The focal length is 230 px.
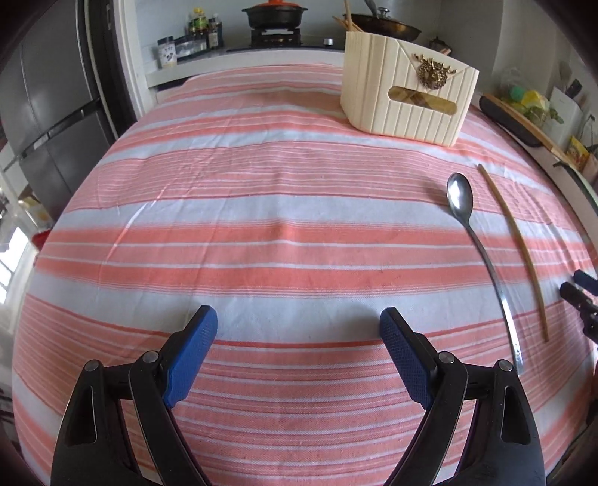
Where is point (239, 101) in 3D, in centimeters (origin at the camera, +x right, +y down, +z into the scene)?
(-9.0, -23.0, 30.2)

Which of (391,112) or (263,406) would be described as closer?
(263,406)

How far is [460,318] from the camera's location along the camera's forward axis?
0.114 meters

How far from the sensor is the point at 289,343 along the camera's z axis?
0.109 metres

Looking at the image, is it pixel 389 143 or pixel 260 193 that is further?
pixel 389 143

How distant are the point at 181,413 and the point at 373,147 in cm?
27.3

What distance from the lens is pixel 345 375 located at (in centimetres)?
9.9

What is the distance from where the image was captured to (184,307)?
0.118 metres

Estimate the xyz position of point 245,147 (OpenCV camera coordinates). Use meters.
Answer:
(-0.052, -0.102, 0.215)

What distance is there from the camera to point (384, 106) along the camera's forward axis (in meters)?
0.213

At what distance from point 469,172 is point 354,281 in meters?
0.226

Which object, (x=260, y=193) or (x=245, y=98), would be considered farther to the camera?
(x=245, y=98)

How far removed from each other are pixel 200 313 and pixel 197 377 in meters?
0.035

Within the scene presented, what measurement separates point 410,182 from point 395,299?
0.119m

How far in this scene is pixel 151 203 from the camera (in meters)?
0.168

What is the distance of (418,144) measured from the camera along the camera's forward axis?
0.235m

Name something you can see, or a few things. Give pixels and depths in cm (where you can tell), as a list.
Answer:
- striped bench [262,209]: 16.3 cm
- wooden chopstick [517,232]

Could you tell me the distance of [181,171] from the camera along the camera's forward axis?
193 millimetres
